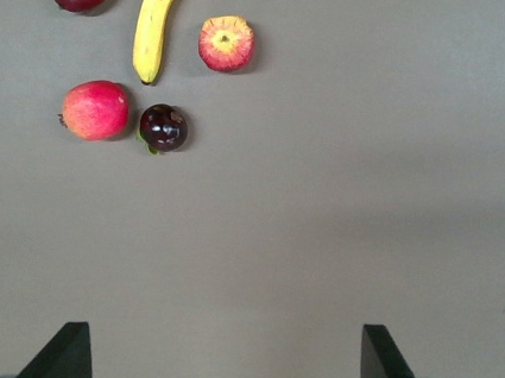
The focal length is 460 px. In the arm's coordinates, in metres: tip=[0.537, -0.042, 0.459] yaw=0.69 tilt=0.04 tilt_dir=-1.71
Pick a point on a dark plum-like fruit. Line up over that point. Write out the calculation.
Dark plum-like fruit: at (162, 121)
Where the gripper would land: (256, 180)
Offset right in the picture ≈ -0.114 m
Offset up in the picture ≈ 0.081 m
Picture right, in the arm's axes = (cos(yaw), sin(yaw)) = (cos(0.69), sin(0.69)) = (0.771, 0.637)
Picture up, in the arm's axes = (-sin(yaw), cos(yaw)) = (-0.637, 0.771)
Move = offset right × picture right + offset up × picture up = -0.114 × (0.771, 0.637) + 0.081 × (-0.637, 0.771) = (-0.139, -0.010) m
Target = tip + move = (0.537, -0.042) + (-0.139, -0.010) = (0.398, -0.052) m
Length of the move = √((-0.139)² + (-0.010)²) = 0.139 m
Lined up already (within 0.02 m)? 0.139 ≥ 0.02, so no
